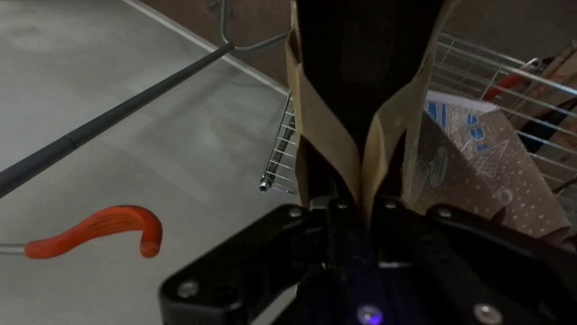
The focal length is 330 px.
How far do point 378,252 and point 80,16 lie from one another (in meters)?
1.485

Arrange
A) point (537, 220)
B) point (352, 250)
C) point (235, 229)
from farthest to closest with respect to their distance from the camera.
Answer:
point (235, 229), point (537, 220), point (352, 250)

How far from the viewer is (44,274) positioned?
53.8cm

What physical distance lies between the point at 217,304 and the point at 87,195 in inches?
28.09

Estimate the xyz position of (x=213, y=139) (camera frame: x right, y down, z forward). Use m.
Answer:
(-0.233, -0.071, 0.997)

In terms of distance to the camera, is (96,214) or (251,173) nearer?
(96,214)

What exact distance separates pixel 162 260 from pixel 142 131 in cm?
41.1

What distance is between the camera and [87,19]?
4.039 ft

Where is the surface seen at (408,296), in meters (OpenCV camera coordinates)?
(0.030, 0.034, 0.085)

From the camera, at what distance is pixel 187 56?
4.381ft

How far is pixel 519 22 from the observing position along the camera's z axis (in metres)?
1.339

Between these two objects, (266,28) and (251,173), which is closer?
(251,173)

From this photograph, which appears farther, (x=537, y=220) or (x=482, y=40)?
(x=482, y=40)

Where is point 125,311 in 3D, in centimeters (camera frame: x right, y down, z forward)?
(-27.1, 24.4, 54.3)

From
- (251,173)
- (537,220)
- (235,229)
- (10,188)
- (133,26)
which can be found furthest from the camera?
(133,26)

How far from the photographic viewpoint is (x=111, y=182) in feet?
2.386

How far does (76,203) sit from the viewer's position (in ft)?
2.142

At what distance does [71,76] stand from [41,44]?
187mm

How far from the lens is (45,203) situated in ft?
2.058

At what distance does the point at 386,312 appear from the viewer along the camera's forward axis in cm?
7.0

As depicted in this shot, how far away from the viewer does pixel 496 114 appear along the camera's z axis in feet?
1.843

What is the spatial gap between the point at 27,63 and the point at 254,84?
29.68 inches
